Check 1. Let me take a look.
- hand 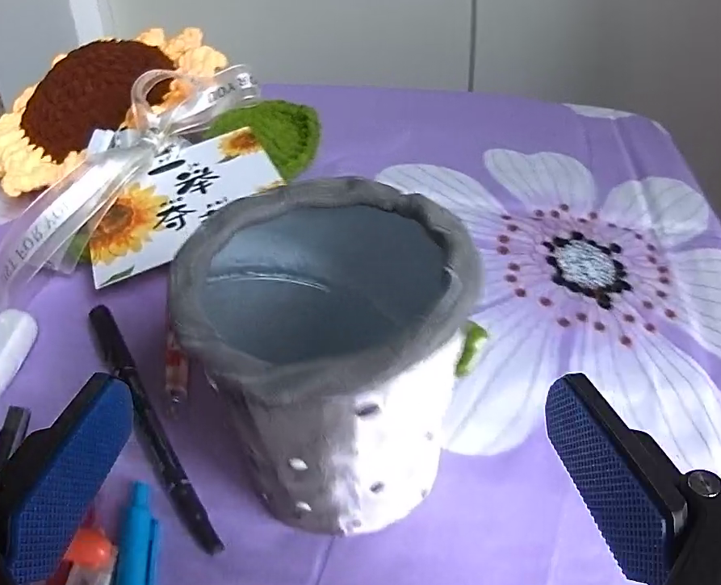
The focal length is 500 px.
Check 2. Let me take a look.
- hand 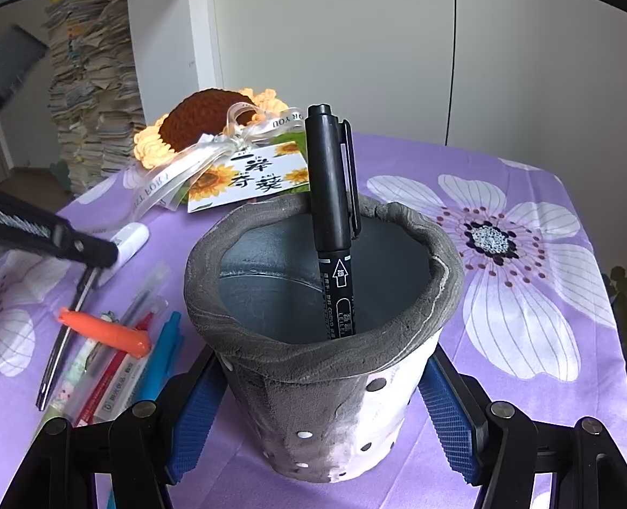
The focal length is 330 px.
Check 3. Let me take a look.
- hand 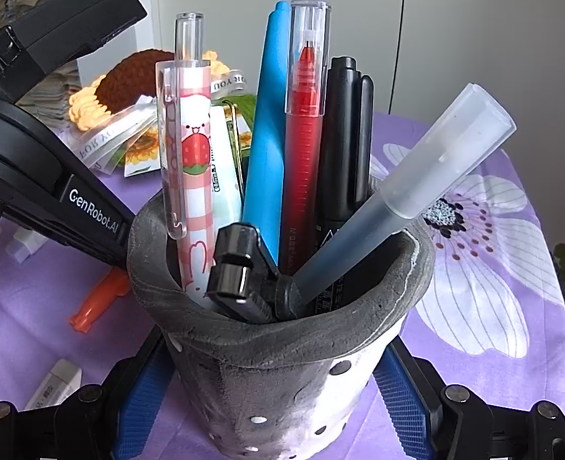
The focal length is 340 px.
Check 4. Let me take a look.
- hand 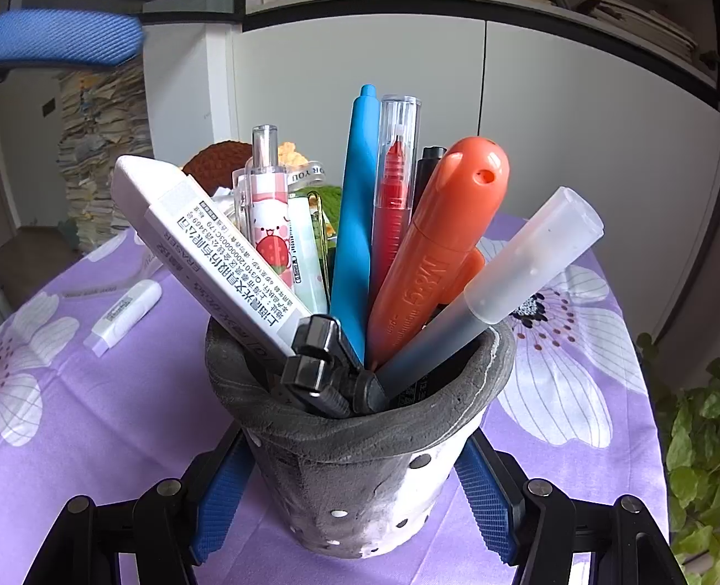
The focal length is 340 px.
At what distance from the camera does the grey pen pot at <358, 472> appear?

5.9 centimetres.

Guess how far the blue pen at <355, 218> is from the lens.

9.7 centimetres.

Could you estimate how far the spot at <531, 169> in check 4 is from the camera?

54.7 centimetres.

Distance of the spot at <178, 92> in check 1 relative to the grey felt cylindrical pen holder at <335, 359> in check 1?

28.6 centimetres.

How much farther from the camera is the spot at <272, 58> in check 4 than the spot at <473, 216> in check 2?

30.5 centimetres.

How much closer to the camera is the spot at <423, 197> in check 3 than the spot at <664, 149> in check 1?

27.4 centimetres.

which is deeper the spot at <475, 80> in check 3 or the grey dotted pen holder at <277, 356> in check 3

The spot at <475, 80> in check 3.

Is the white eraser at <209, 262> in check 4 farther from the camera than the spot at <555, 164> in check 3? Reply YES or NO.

NO.

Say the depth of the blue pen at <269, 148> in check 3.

9.0 centimetres.

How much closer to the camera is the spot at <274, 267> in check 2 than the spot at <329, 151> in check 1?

22.3 centimetres.

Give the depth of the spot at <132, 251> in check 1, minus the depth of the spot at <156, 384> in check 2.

7.6 centimetres.

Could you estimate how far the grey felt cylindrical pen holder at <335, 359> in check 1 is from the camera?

9.5 centimetres.

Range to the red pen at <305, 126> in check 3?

8.5 centimetres.

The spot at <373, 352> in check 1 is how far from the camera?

9.6 centimetres.

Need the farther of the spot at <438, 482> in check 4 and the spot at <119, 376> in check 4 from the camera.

The spot at <119, 376> in check 4.

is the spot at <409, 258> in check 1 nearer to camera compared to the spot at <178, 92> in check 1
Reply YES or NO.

YES.

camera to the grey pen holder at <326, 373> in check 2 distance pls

5.9 centimetres.

